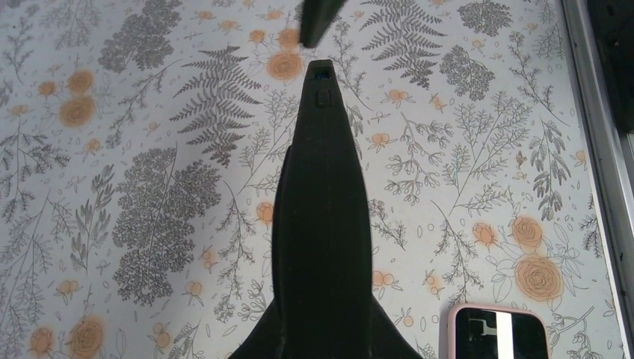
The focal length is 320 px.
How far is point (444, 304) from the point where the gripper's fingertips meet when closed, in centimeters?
22.3

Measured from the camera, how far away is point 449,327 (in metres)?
0.262

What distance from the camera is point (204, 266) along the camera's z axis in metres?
0.295

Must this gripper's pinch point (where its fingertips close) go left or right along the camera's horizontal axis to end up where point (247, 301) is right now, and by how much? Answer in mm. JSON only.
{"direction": "left", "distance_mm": 64}

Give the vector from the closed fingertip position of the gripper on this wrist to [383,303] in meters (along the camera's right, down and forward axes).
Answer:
(0.054, 0.073, 0.184)

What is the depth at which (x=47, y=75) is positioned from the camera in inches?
14.97

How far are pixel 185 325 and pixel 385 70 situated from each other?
325 mm

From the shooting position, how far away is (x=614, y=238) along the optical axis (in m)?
0.291

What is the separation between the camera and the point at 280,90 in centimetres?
36.0

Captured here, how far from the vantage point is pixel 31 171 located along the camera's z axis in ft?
1.102

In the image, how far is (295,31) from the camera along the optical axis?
390 millimetres

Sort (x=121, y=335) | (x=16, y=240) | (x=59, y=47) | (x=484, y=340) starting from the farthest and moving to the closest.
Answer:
(x=59, y=47) > (x=16, y=240) > (x=121, y=335) > (x=484, y=340)

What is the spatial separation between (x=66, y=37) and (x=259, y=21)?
24.3cm

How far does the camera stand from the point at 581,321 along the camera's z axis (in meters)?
0.268

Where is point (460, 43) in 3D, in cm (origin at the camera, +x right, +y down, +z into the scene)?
(16.6, -15.7, 37.5)

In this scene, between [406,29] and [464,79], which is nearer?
[464,79]

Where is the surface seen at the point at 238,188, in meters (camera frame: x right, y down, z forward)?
(-0.079, 0.009, 0.321)

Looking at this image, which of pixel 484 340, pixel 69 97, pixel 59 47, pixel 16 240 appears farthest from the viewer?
pixel 59 47

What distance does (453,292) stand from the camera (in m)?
0.279

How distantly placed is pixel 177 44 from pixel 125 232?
229 mm

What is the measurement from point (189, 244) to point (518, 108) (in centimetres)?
36.3

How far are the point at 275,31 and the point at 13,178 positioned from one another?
324 millimetres

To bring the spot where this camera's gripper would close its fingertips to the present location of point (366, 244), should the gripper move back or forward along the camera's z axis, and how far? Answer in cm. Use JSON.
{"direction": "back", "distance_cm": 3.9}

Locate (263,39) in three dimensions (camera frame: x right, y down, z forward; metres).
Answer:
(-0.066, -0.167, 0.387)

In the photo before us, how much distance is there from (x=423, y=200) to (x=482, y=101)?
5.28 inches

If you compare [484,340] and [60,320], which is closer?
[484,340]

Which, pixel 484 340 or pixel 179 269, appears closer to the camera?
pixel 484 340
